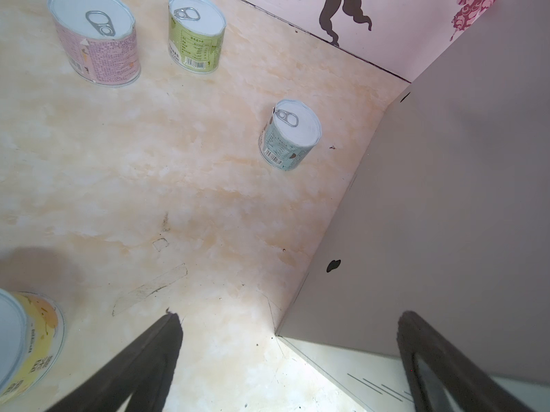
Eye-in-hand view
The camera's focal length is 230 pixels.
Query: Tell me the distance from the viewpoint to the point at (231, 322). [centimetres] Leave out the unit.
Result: 25.3
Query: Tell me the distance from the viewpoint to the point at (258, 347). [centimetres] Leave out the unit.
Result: 25.5
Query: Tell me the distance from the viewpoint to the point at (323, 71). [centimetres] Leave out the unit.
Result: 48.3
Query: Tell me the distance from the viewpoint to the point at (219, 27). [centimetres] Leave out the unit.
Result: 31.9
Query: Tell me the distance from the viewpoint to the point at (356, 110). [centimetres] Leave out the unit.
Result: 47.7
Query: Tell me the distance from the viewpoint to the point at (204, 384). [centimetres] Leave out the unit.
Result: 22.8
